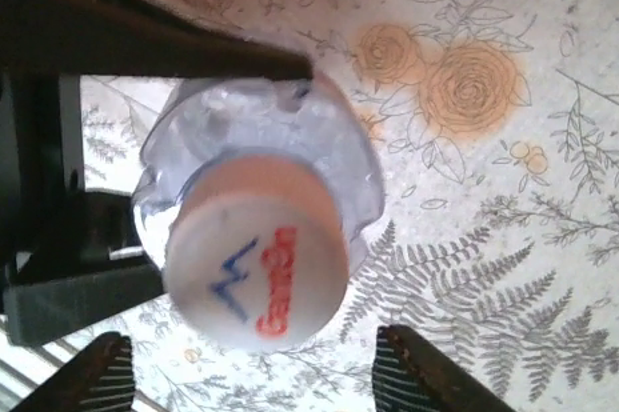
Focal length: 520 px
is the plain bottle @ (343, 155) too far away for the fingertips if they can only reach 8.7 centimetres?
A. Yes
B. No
B. No

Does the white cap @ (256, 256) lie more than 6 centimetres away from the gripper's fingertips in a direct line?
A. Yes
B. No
B. No

